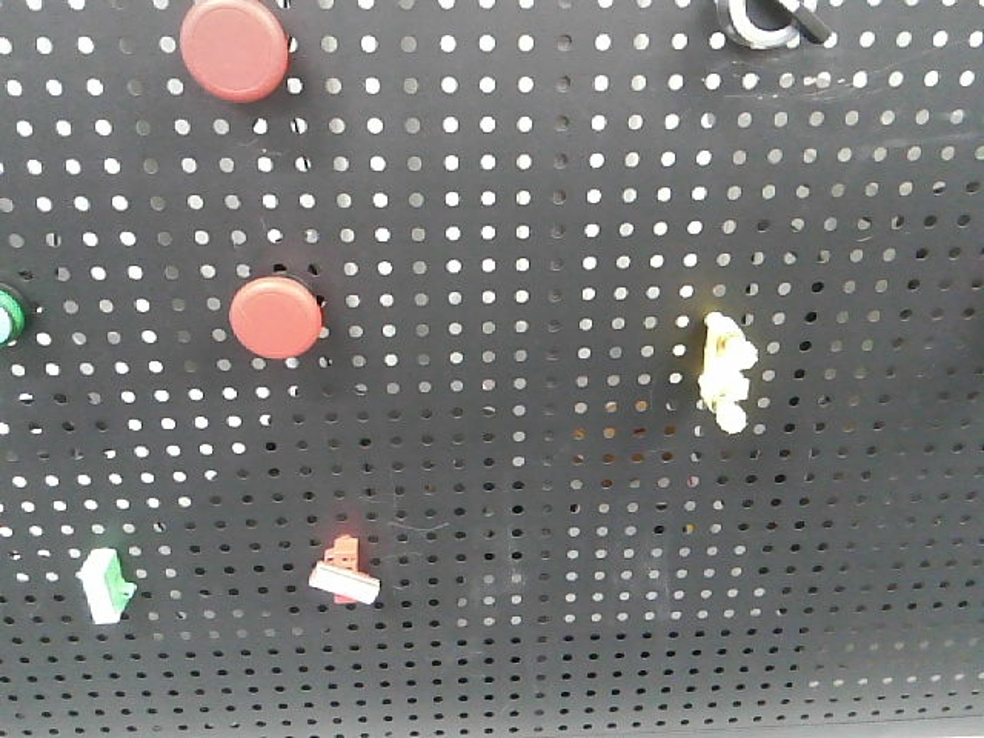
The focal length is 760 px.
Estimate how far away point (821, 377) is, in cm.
39.1
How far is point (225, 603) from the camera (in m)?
0.43
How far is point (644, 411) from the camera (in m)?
0.39
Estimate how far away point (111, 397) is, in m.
0.37
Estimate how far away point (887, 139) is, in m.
0.34
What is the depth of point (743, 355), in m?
0.34
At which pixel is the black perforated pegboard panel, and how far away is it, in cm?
(515, 228), 34.2 cm
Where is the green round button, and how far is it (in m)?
(13, 311), 0.332 m
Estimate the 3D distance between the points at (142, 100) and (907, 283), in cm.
35.7
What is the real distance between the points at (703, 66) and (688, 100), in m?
0.01
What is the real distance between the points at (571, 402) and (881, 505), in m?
0.19
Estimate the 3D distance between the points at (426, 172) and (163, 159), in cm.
11.1
